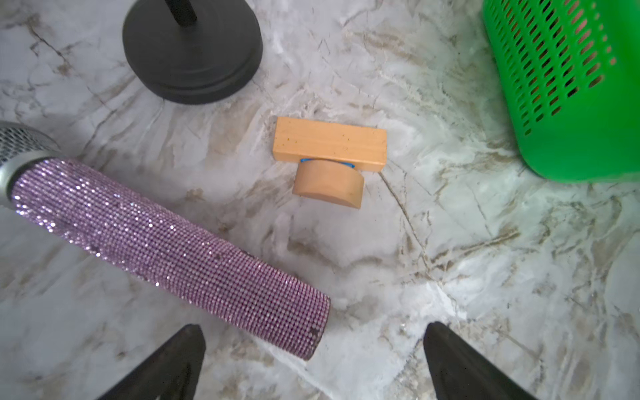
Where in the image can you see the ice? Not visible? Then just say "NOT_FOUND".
NOT_FOUND
